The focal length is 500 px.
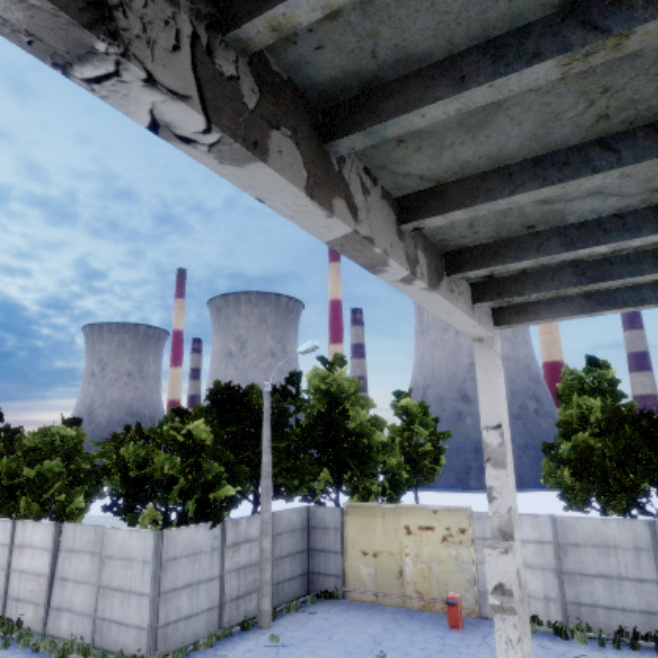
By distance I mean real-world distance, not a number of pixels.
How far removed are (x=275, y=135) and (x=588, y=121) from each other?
228cm

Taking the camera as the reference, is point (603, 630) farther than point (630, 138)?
Yes

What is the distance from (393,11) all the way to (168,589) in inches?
697

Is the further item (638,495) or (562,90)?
(638,495)

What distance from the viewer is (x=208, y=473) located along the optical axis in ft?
65.3

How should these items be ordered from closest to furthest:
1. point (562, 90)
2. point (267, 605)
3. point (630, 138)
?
point (562, 90), point (630, 138), point (267, 605)

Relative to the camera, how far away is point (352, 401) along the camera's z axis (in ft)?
93.7

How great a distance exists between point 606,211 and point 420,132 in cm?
219

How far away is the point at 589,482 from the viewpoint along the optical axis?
66.7 feet

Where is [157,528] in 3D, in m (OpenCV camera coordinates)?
(-6.64, 7.76, 19.70)

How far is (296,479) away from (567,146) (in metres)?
20.4

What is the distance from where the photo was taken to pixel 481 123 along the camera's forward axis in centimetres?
361

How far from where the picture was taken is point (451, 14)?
9.15 ft

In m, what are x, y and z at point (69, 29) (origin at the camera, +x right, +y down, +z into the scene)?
(-0.98, -1.14, 1.92)

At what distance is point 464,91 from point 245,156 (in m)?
1.35

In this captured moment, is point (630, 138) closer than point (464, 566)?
Yes

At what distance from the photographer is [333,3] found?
2.44m

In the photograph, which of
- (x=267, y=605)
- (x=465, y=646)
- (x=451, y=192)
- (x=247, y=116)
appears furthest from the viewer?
(x=267, y=605)

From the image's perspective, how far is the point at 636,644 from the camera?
15227 mm

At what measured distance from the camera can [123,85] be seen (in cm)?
221

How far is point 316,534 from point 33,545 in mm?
11288

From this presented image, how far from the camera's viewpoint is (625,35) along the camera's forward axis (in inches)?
100

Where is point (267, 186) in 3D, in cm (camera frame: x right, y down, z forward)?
(-37, -87, 305)
